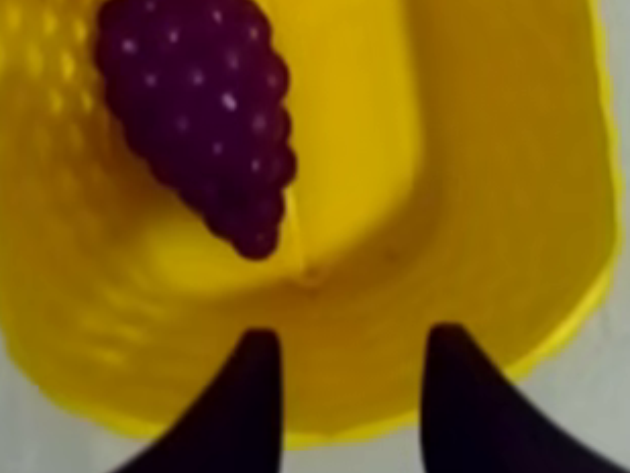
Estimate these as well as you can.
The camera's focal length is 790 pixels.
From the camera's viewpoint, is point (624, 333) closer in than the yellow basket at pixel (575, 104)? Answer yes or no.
no
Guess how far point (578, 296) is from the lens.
Estimated at 0.227 metres.
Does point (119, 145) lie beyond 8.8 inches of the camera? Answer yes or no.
yes
